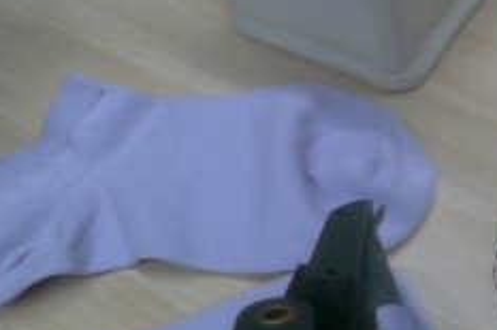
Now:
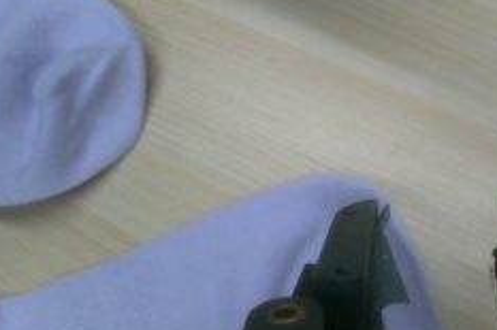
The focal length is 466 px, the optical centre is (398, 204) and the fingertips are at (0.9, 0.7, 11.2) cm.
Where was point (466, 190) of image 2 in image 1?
[476, 278]
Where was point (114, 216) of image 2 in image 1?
[165, 290]
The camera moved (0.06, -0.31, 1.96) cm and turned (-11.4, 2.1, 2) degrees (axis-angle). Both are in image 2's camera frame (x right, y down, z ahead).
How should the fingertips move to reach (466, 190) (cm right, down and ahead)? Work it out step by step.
Same point in image 1: (476, 278)
Lens distortion: small
Without the rotation = (476, 278) rotated by (11.4, -2.1, -2) degrees = (459, 182)
Shift in y = 182 - 190 = -8 px, too small to triangulate
Estimated depth: about 14.1 cm
Right of the camera = (x - centre x) * depth / focal length = (466 - 398) * 14.1 / 466 = 2.1 cm
Down from the camera = (y - centre y) * depth / focal length = (190 - 204) * 14.1 / 466 = -0.4 cm
From the fingertips = (right, down, depth) - fingertips = (2.1, -0.4, 14.1) - (0.9, 0.7, 11.2) = (1.2, -1.1, 2.9) cm
Would closing now pinch that exact spot? no
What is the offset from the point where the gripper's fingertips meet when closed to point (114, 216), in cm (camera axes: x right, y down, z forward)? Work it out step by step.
Same point in image 1: (165, 290)
Lens distortion: small
Without the rotation = (165, 290) rotated by (11.4, -2.1, -2) degrees = (149, 205)
Shift in x = 149 - 114 = 35 px
Pixels from centre = 149 - 398 = -249 px
Depth = (focal length * move right - pixels from centre * move ahead) / shift = (466 * 0.06 - (-249) * 1.96) / 35 = (27.96 - (-488.04)) / 35 = 516 / 35 = 14.7 cm
Right of the camera = (x - centre x) * depth / focal length = (114 - 398) * 14.7 / 466 = -9.0 cm
Down from the camera = (y - centre y) * depth / focal length = (216 - 204) * 14.7 / 466 = 0.4 cm
From the fingertips = (right, down, depth) - fingertips = (-9.0, 0.4, 14.7) - (0.9, 0.7, 11.2) = (-9.9, -0.3, 3.5) cm
Would closing now pinch that exact spot? no
